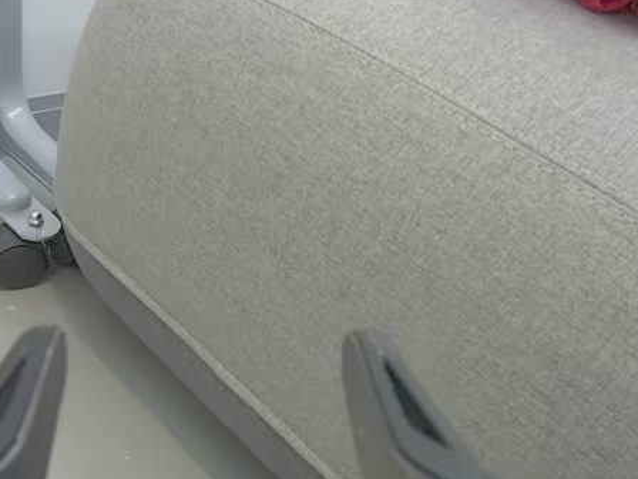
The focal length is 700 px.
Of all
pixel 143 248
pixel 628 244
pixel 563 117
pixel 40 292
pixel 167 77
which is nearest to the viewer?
pixel 628 244

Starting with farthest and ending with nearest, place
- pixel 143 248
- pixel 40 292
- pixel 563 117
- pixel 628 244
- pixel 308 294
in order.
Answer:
pixel 40 292, pixel 143 248, pixel 308 294, pixel 563 117, pixel 628 244

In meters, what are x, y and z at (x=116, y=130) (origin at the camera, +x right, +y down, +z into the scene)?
(-0.133, -0.073, 0.456)

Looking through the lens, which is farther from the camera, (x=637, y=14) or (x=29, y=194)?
(x=29, y=194)

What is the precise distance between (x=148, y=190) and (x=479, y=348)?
22.8 cm

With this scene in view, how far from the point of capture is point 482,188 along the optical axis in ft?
1.103

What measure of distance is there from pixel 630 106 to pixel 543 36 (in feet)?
0.201

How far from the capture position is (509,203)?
33.0 cm

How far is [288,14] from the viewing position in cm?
39.5

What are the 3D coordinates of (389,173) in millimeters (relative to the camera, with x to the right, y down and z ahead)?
(33, -31, 352)

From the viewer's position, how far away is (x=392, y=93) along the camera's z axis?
36.1 centimetres

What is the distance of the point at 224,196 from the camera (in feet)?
1.329

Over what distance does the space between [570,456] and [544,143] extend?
13.8 centimetres

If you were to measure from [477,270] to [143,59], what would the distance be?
0.789ft

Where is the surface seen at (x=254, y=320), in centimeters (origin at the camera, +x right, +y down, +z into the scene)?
(-3.8, 4.7, 41.3)

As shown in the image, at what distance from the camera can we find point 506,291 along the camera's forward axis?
12.84 inches

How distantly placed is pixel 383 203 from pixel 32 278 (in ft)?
1.262

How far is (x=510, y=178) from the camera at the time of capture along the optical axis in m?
0.333

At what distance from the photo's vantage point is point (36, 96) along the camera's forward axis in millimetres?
737

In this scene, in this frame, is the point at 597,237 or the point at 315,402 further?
the point at 315,402

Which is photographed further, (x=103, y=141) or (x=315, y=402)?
(x=103, y=141)

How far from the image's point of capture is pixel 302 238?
0.378 metres
